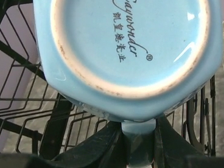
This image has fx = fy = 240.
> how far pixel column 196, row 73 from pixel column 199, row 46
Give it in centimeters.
That's roughly 1 centimeter.
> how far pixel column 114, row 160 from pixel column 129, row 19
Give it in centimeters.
That's roughly 6 centimeters.
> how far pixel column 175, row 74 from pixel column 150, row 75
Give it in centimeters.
That's roughly 1 centimeter.
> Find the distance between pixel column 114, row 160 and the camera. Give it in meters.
Somewhere near 0.10 meters.
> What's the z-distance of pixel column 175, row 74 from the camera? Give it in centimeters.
8 centimeters.
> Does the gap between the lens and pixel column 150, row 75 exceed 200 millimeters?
no
